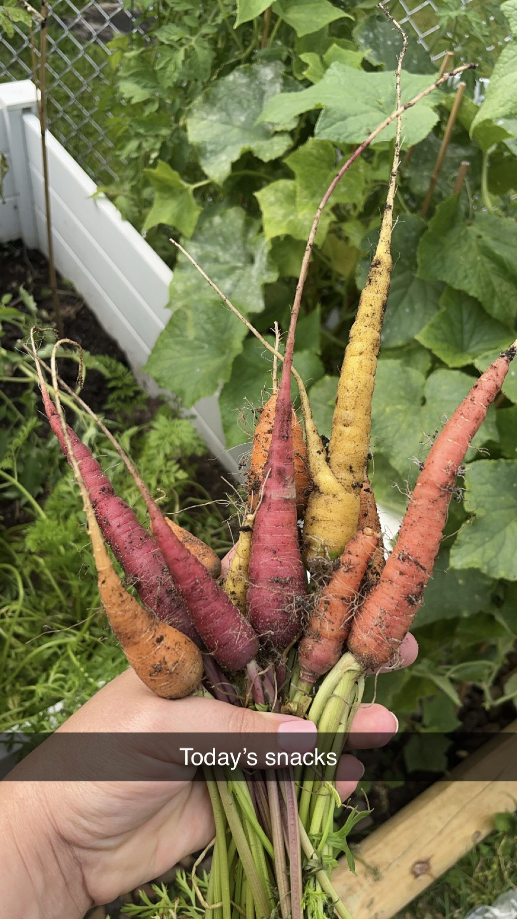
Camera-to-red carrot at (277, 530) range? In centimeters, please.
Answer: 36.9 centimeters
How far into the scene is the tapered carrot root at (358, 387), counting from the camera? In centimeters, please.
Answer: 37.5 centimeters
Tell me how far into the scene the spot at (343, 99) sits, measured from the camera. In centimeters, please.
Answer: 42.8 centimeters
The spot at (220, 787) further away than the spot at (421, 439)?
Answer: Nope
